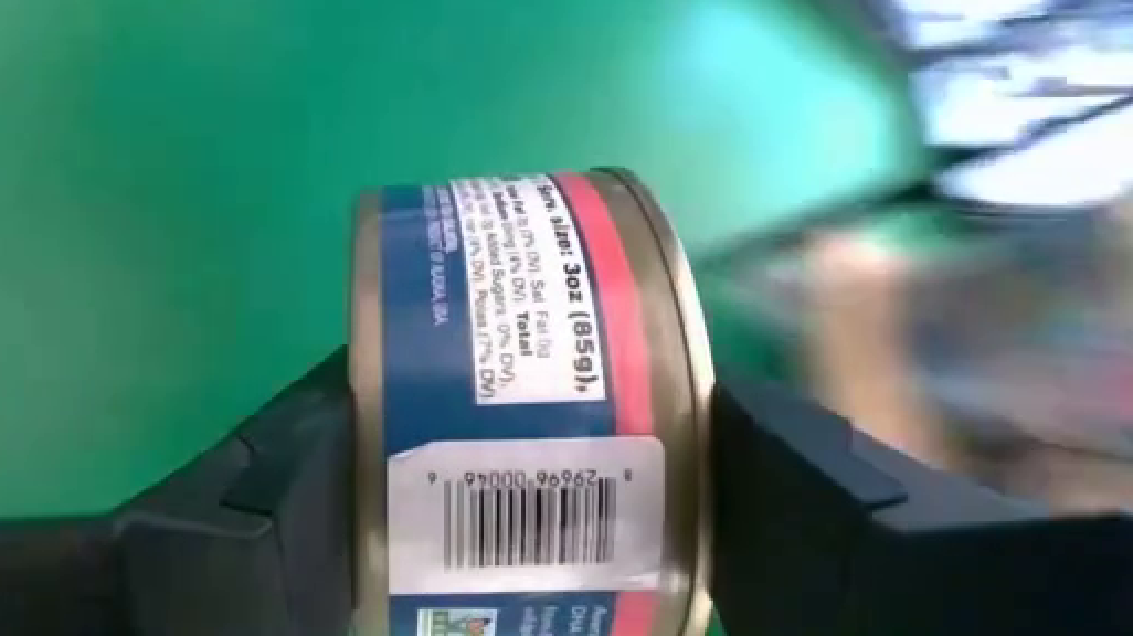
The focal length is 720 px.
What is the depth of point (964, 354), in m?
0.241
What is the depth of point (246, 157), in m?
0.197
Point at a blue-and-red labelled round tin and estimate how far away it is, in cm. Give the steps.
Position in the image: (533, 367)
Endpoints: (358, 407), (707, 407)
Apparent size = 707 - 358 = 349 px
True size ≈ 4.1 cm
Depth = focal length × true size / apparent size = 720 × 4.1 / 349 = 8.5 cm
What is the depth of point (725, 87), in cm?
34.6
